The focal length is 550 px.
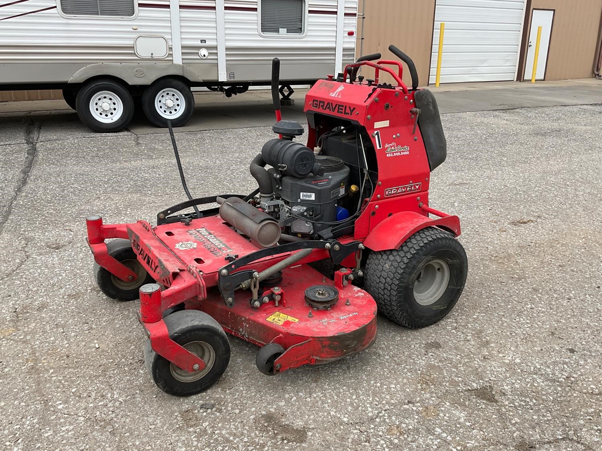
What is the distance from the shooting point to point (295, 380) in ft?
10.3

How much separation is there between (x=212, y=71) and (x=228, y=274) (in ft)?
24.7

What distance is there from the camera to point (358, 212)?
3771 mm

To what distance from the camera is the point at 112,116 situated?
9.40 meters

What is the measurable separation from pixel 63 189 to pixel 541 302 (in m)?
5.26

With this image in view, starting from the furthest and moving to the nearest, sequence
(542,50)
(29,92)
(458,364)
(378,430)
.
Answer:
(542,50) → (29,92) → (458,364) → (378,430)

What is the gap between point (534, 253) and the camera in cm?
497

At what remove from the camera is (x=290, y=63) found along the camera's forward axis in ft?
34.1

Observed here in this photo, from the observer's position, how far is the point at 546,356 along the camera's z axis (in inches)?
135

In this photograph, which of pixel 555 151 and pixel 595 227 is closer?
pixel 595 227

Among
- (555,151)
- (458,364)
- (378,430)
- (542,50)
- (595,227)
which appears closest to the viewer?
(378,430)

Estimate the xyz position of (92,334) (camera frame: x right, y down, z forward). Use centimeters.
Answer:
(-135, 71, 357)

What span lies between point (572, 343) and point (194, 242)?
8.31ft

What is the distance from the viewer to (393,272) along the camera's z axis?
11.3 feet

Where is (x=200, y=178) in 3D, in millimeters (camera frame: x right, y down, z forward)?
(-1288, -605, 7020)

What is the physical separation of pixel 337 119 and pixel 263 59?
258 inches

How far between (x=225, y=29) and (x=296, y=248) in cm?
743

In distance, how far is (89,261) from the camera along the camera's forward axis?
4609mm

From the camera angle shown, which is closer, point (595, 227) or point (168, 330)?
point (168, 330)

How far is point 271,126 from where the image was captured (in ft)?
33.7

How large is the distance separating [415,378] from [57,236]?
3.60m

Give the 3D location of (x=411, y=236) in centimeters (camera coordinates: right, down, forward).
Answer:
(72, 7, 357)

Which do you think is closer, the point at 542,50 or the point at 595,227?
the point at 595,227
